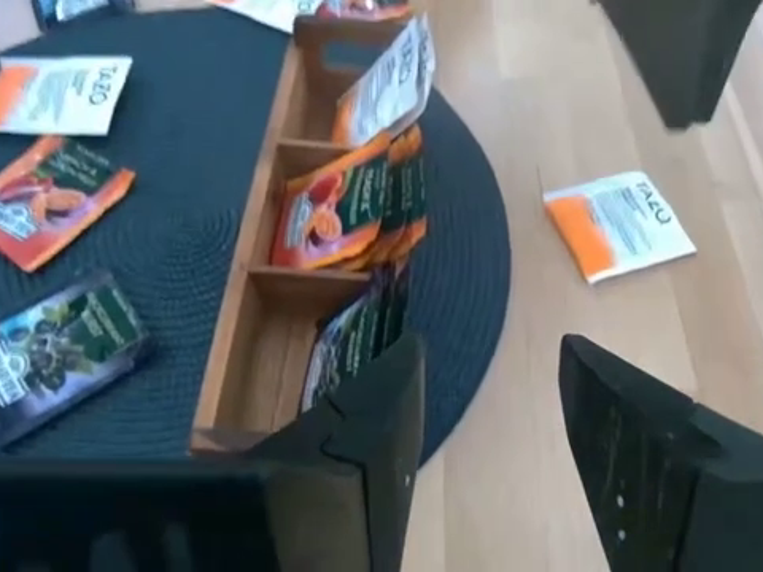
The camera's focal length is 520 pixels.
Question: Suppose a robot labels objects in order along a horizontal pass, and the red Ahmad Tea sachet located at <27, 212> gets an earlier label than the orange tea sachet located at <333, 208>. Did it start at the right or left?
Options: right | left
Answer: left

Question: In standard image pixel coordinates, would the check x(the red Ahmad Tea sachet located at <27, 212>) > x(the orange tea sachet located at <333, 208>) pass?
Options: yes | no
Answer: no

